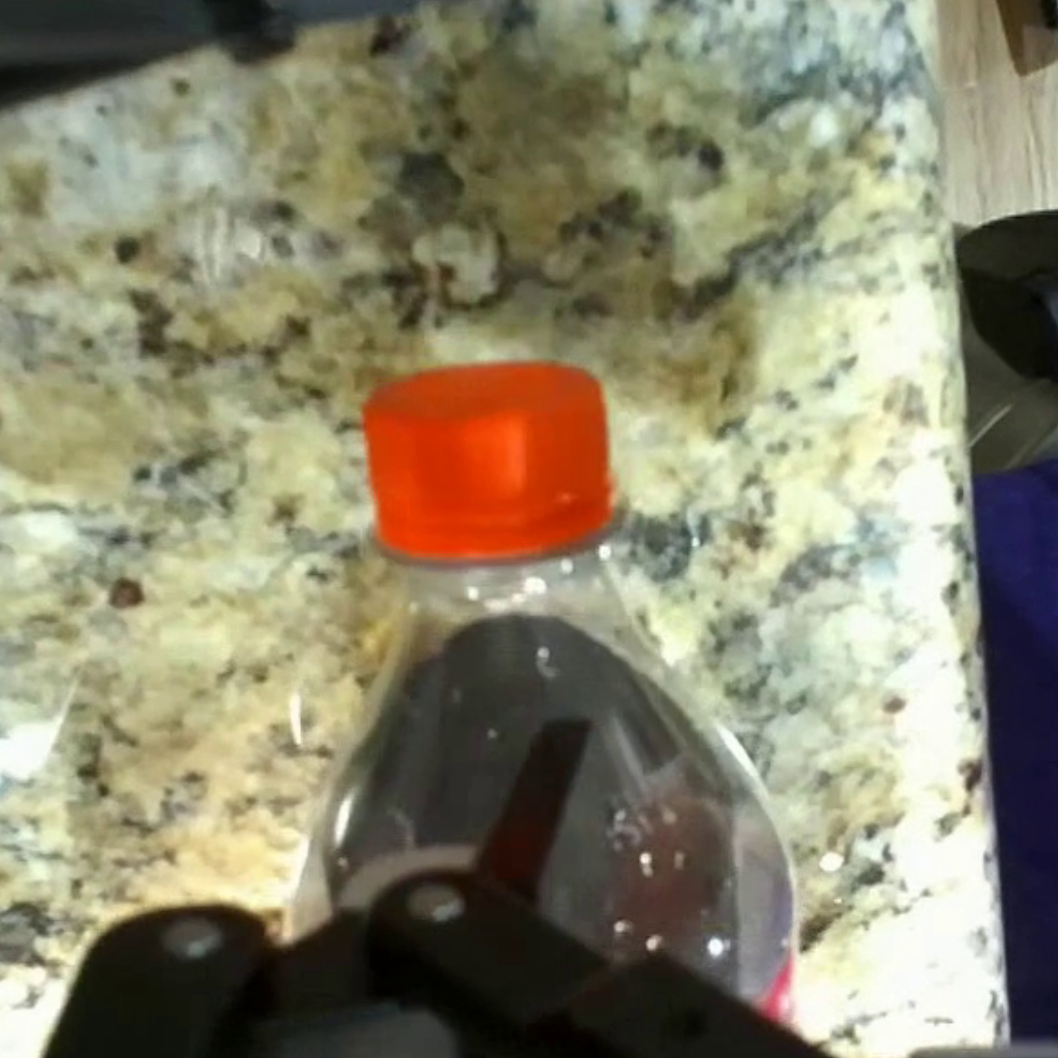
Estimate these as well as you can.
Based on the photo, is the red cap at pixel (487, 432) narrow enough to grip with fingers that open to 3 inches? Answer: yes
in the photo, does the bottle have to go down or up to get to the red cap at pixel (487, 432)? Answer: up
